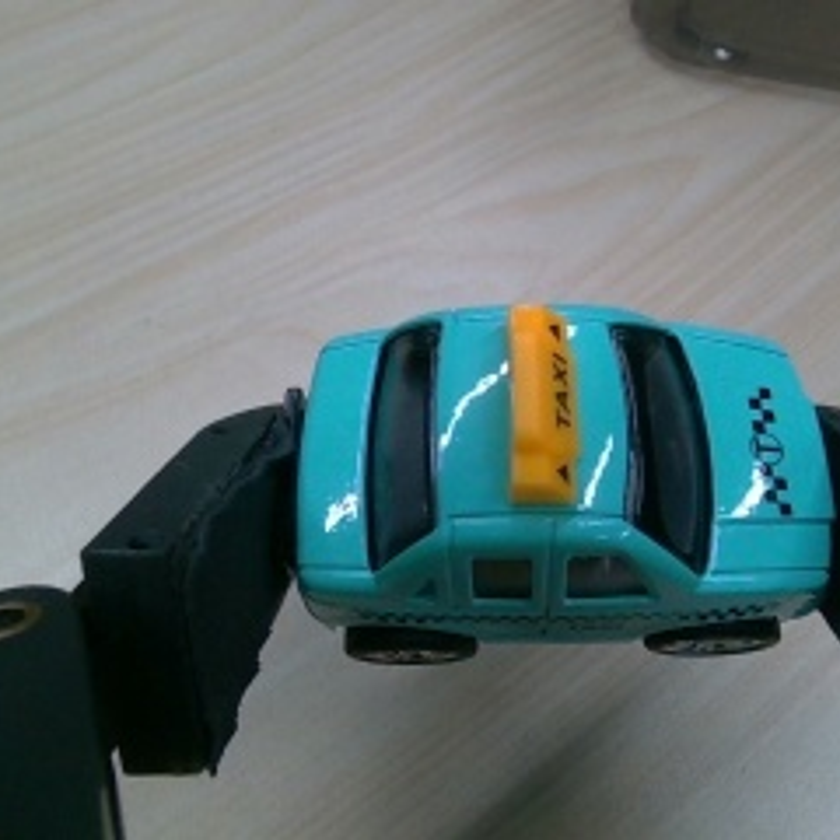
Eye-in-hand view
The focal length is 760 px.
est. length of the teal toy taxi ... 5.6 cm
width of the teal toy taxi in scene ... 3.3 cm
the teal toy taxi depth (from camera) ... 6.8 cm
